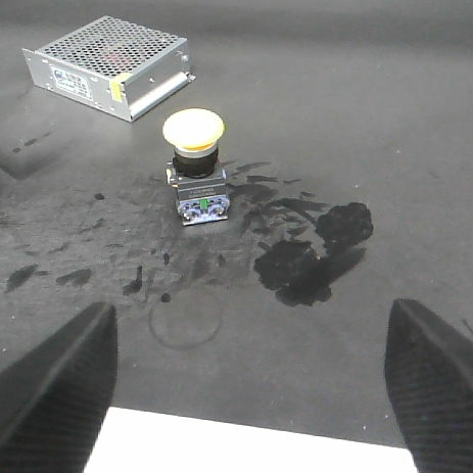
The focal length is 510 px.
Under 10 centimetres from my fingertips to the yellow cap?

no

